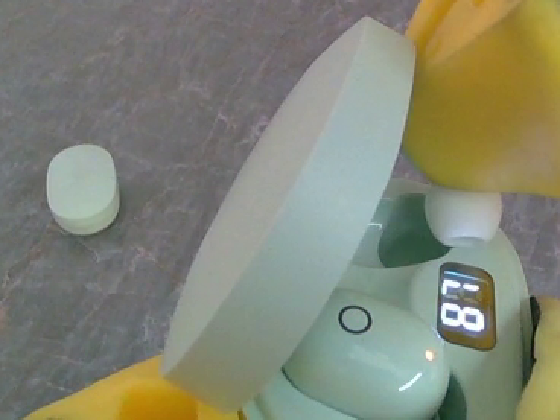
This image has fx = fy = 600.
[request] If I drew a straight line from the pale mint charging case near (475,407) to the closed mint oval case near (82,189), how long would it be?
a. 0.129 meters b. 0.355 meters c. 0.214 meters d. 0.077 meters
[reply] b
[request] Which is farther from the spot the photo was taken from, the pale mint charging case near (475,407) or the closed mint oval case near (82,189)?
a. the closed mint oval case b. the pale mint charging case
[reply] a
[request] Edge to edge, how wide is the closed mint oval case near (82,189)?
a. 0.030 meters b. 0.091 meters c. 0.043 meters d. 0.063 meters
[reply] c
